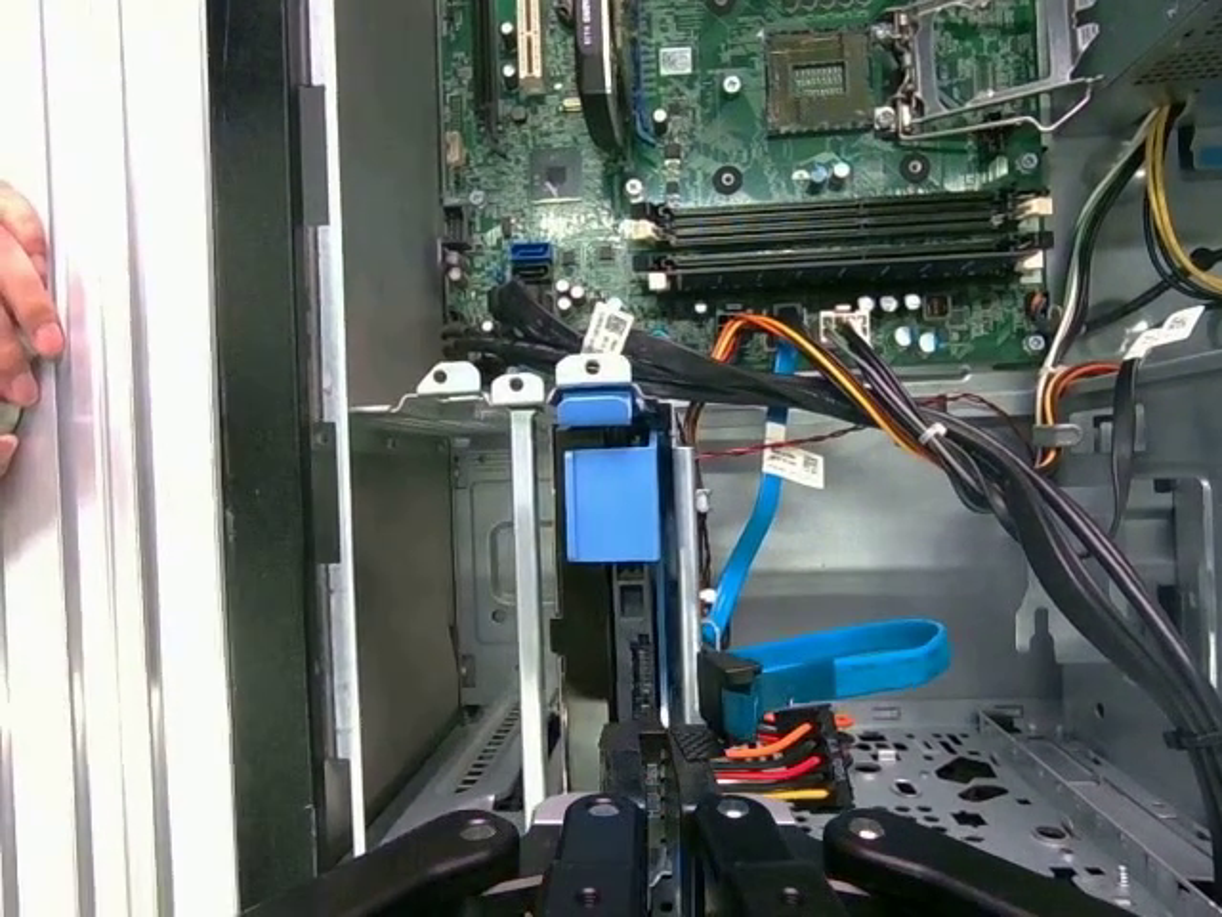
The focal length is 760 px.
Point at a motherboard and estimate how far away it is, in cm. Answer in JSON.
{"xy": [690, 163], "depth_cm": 31.5}
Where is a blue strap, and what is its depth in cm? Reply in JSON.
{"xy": [736, 572], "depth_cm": 26.4}
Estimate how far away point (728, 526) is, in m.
0.333
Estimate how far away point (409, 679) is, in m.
0.264
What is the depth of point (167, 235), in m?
0.357
